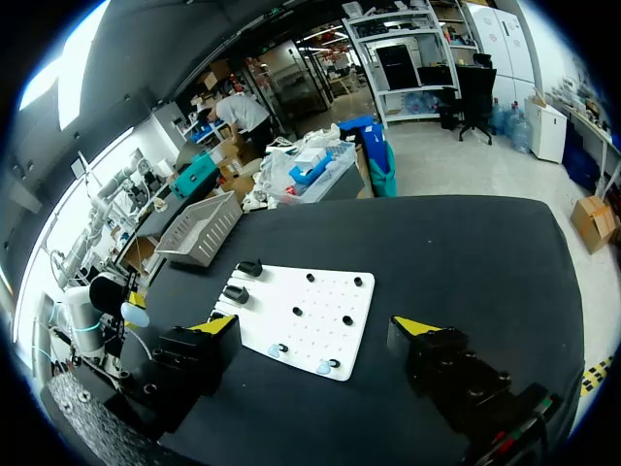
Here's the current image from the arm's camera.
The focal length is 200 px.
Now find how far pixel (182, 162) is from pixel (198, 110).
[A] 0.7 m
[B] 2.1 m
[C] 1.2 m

C

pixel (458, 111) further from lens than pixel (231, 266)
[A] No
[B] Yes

B

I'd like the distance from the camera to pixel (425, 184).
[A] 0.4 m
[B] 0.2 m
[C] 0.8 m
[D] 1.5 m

D

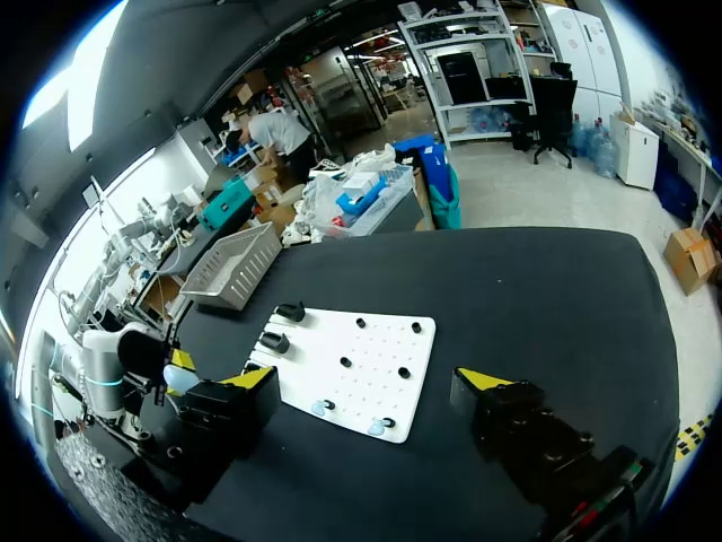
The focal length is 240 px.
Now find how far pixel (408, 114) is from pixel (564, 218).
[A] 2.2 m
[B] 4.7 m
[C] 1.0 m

B

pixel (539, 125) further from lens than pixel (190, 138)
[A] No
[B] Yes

A

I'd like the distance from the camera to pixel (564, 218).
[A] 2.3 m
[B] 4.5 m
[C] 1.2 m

C

